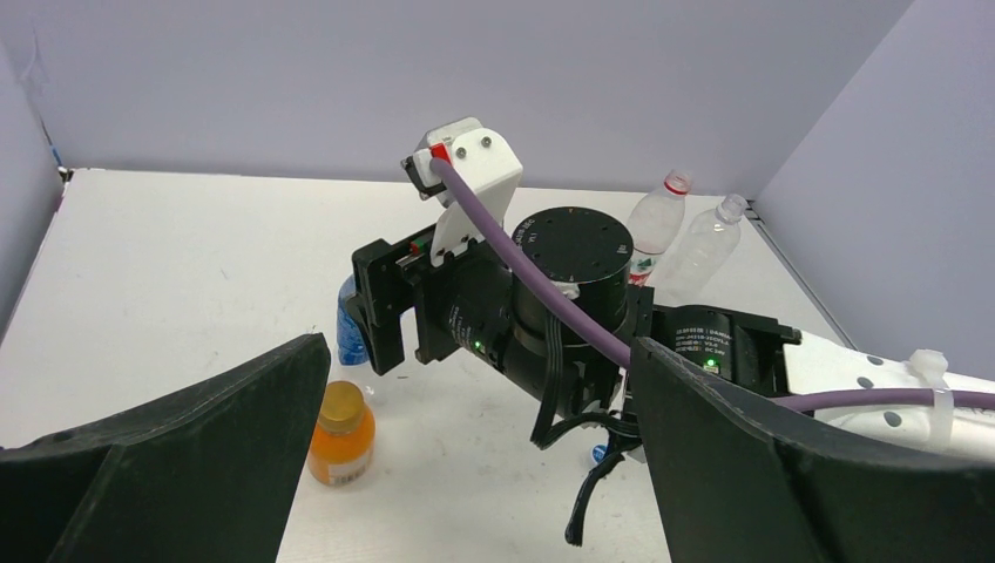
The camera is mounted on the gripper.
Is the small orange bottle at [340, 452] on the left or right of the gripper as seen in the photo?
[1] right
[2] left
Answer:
[2]
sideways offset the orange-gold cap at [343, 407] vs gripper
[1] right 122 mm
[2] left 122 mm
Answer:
[2]
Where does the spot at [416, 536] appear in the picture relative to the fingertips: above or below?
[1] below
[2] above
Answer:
[1]
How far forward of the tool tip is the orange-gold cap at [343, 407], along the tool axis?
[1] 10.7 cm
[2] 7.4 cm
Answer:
[1]
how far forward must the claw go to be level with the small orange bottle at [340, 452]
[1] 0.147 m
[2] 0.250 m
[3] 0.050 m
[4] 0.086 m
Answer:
[4]
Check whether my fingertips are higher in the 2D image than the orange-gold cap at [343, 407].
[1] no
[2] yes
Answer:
[2]
